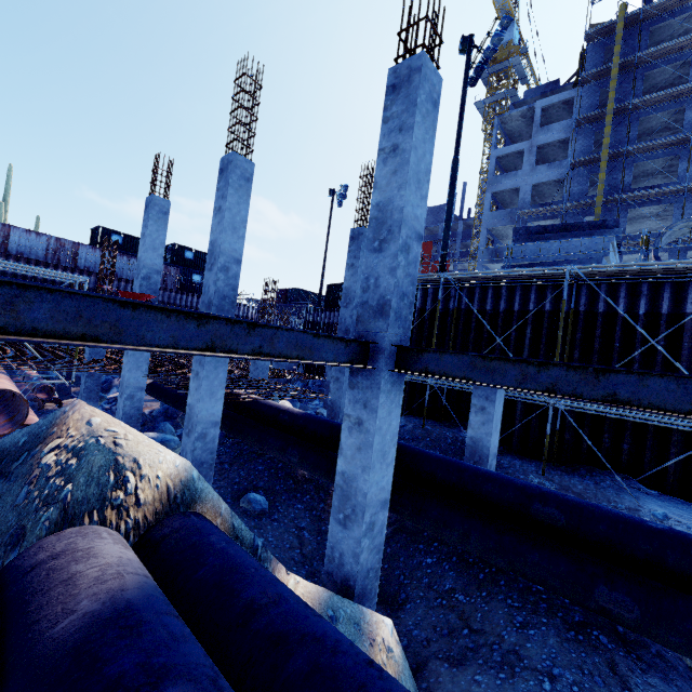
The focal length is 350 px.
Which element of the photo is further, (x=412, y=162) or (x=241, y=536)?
(x=412, y=162)

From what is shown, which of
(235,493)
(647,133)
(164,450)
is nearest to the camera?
(164,450)

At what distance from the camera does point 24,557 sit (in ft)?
8.29

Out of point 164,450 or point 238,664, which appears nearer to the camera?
point 238,664

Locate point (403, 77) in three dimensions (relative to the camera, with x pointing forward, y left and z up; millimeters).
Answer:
(5043, -843, 3916)

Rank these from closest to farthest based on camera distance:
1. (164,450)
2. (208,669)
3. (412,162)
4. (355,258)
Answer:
(208,669) < (164,450) < (412,162) < (355,258)

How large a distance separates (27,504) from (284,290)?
176 ft

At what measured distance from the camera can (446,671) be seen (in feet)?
15.8

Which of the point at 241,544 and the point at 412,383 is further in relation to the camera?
the point at 412,383

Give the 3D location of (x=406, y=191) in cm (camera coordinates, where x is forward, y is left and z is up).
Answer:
(483, -84, 215)

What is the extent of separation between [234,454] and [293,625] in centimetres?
991

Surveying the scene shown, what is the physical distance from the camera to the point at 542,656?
4578 millimetres

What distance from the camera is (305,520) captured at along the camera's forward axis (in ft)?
29.4

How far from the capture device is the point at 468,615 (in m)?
5.60

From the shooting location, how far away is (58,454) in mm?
3797

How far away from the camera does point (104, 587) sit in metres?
2.23

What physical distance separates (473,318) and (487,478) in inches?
340

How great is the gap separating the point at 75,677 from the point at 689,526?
10821 millimetres

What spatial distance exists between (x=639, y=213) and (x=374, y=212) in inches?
1509

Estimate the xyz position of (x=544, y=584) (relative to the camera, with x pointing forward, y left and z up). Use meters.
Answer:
(5.06, -2.90, -3.49)

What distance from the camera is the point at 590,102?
3247 cm

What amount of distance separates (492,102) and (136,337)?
62869 mm

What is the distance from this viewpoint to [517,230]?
1655 cm
